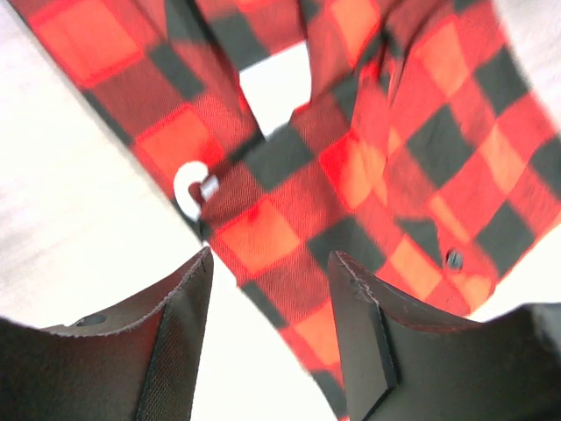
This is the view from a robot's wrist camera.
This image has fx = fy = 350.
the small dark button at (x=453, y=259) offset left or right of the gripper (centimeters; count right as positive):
12
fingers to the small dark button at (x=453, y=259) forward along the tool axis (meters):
0.04
